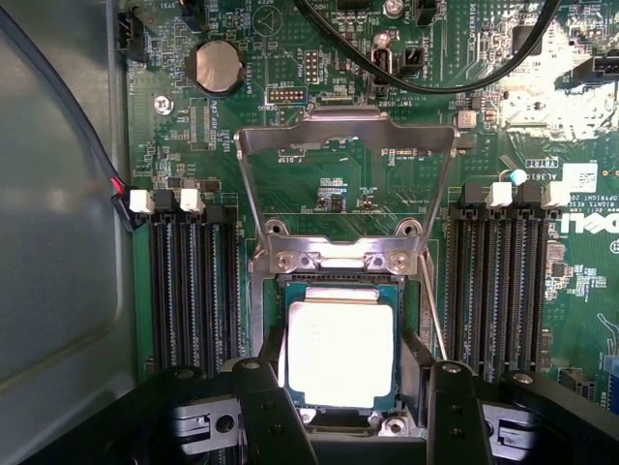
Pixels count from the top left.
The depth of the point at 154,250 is 162 mm.
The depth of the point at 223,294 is 164 mm.
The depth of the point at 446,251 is 157 mm.
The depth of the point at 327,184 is 159 mm.
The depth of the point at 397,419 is 158 mm.
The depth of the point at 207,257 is 162 mm.
